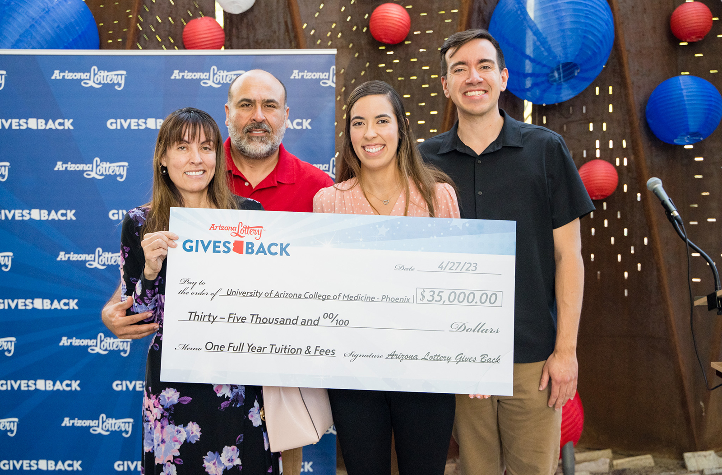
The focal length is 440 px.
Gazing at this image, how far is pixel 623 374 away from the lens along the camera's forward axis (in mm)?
3086

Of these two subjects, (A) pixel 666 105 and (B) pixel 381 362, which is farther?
(A) pixel 666 105

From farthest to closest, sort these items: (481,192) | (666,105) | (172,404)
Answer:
(666,105), (481,192), (172,404)

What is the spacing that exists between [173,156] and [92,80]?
4.49 feet

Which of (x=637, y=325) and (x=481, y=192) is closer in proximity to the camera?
(x=481, y=192)

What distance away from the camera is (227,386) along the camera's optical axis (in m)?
1.43

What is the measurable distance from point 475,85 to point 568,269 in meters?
0.77

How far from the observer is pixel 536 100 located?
2809 mm

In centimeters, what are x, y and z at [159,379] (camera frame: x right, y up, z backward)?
(-65, -46, -143)

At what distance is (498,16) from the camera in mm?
2701

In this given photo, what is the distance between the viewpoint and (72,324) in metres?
2.35

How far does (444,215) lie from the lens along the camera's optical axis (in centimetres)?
153

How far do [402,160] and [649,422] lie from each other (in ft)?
9.38

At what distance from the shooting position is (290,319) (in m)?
1.43

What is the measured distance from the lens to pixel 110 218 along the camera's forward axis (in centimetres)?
238

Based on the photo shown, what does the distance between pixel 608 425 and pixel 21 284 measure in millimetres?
3792

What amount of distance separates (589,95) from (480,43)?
72.7 inches

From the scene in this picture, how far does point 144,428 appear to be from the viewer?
142 cm

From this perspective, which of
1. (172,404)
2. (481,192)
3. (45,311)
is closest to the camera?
(172,404)

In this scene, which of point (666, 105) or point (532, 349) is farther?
point (666, 105)

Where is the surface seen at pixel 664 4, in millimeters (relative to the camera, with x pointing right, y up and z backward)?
(2084, 1595, -3016)

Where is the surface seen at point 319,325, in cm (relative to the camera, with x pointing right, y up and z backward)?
(-13, -29, -143)

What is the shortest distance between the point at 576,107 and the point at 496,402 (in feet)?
7.58
